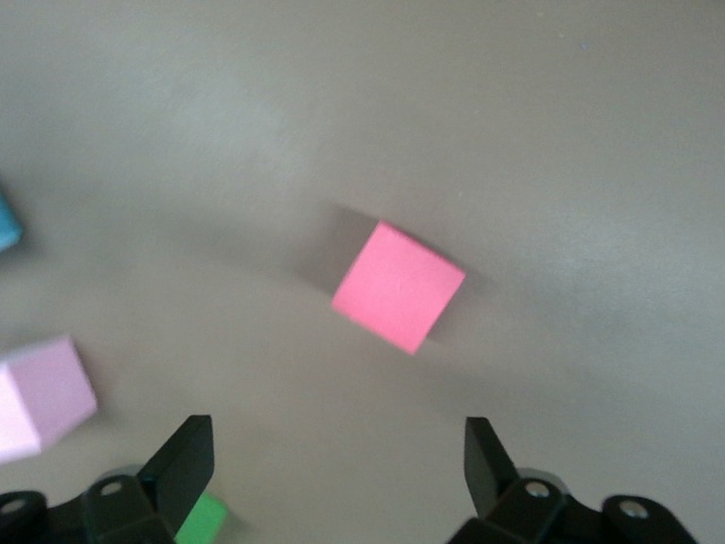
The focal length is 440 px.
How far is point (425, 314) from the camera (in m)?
0.264
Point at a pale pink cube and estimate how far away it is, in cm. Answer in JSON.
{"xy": [43, 394], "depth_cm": 30.3}
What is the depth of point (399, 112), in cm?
30.0
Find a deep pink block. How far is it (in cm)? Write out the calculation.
Pixel: (398, 286)
Opposite edges: (355, 262), (440, 315)
Span in pixels = √((440 − 355)² + (315 − 262)²) = 100 px
Physical span ≈ 6.0 cm
Depth = focal length × physical span ÷ span in pixels = 440 × 6.0 ÷ 100 = 26.4 cm
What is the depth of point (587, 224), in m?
0.309
